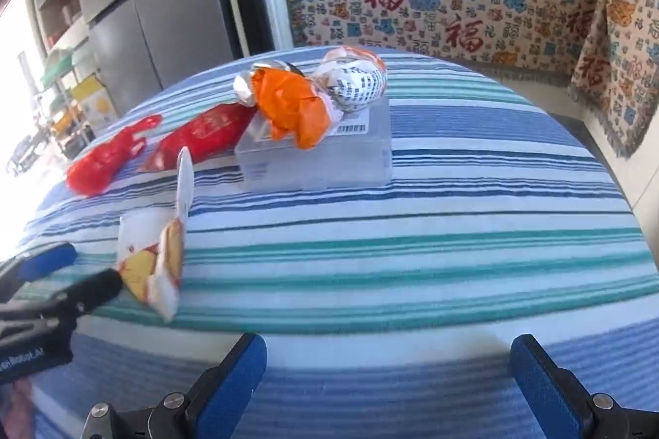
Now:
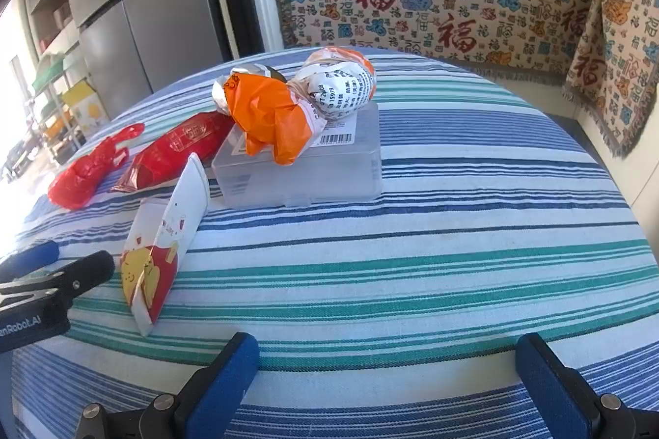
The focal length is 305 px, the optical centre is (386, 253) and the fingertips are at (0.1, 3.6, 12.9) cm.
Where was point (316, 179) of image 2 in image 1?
[332, 165]
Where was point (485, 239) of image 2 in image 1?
[487, 222]
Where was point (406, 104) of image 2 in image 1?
[415, 100]
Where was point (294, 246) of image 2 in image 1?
[311, 225]
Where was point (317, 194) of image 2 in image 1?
[333, 179]
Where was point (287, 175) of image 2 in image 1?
[305, 162]
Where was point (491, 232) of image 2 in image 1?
[492, 215]
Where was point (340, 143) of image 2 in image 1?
[355, 132]
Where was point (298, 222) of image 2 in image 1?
[314, 204]
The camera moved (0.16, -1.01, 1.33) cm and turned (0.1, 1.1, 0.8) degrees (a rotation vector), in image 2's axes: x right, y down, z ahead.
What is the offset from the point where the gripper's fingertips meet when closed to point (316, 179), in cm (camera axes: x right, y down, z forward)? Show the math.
Same point in image 1: (332, 165)
Lens distortion: small
Corrected for the turn = (332, 165) rotated by (-0.1, -1.1, -0.8) degrees = (325, 166)
Parallax in y = 166 − 179 = -13 px
Pixels from centre = 166 − 253 = -87 px
Depth = (focal length × move down − pixels from centre × move ahead) ÷ parallax = (305 × (-1.01) − (-87) × 1.33) ÷ (-13) = (-308.05 − (-115.71)) ÷ (-13) = -192.34 ÷ (-13) = 14.8 cm
Right of the camera ≈ -3.5 cm
Down from the camera ≈ -3.7 cm
Offset = (right, down, depth) − fingertips = (-3.5, -3.7, 14.8) − (0.1, 3.6, 12.9) = (-3.6, -7.3, 1.9) cm
Between the fingers? no
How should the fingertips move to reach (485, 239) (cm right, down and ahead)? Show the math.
Same point in image 1: (487, 222)
Lens distortion: small
Corrected for the turn = (487, 222) rotated by (-0.1, -1.1, -0.8) degrees = (480, 221)
Parallax in y = 221 − 239 = -18 px
Pixels from centre = 221 − 253 = -32 px
Depth = (focal length × move down − pixels from centre × move ahead) ÷ parallax = (305 × (-1.01) − (-32) × 1.33) ÷ (-18) = (-308.05 − (-42.56)) ÷ (-18) = -265.49 ÷ (-18) = 14.7 cm
Right of the camera ≈ 5.0 cm
Down from the camera ≈ -0.7 cm
Offset = (right, down, depth) − fingertips = (5.0, -0.7, 14.7) − (0.1, 3.6, 12.9) = (4.9, -4.3, 1.8) cm
Between the fingers? no
